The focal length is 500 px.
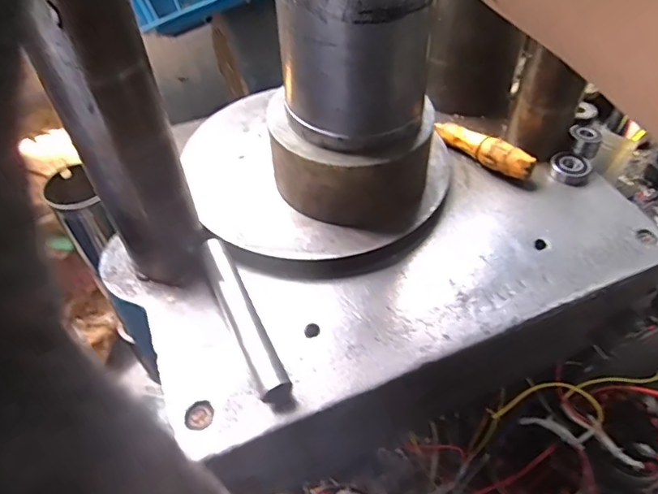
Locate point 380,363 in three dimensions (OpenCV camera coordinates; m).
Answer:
(0.039, 0.088, 0.378)

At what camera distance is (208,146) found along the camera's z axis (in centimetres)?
53.6

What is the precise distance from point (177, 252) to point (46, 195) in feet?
0.76

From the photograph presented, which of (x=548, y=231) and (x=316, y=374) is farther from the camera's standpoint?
(x=548, y=231)

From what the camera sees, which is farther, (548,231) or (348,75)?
(548,231)

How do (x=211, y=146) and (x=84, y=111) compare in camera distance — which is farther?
(x=211, y=146)

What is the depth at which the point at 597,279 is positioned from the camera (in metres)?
0.43

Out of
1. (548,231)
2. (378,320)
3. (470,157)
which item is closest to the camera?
(378,320)

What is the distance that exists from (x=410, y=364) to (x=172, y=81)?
0.81 metres

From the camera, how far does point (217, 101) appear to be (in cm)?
102.2

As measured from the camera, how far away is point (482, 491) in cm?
60.4

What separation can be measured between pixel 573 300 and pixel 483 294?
0.246 ft

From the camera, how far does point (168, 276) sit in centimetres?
43.4

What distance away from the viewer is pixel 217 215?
47.0 cm

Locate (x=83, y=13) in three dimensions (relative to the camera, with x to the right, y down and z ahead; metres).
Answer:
(-0.132, -0.126, 0.281)

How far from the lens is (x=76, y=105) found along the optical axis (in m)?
0.31

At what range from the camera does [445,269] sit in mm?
440

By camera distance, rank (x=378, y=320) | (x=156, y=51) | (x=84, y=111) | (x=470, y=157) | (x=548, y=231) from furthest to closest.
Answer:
(x=156, y=51) > (x=470, y=157) > (x=548, y=231) > (x=378, y=320) > (x=84, y=111)

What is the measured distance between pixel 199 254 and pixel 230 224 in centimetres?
4.2

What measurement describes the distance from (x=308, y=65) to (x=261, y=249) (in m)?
0.16

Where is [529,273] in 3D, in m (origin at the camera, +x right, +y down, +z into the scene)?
(0.175, 0.023, 0.431)

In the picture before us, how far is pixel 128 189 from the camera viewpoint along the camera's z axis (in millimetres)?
374

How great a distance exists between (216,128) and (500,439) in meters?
0.52
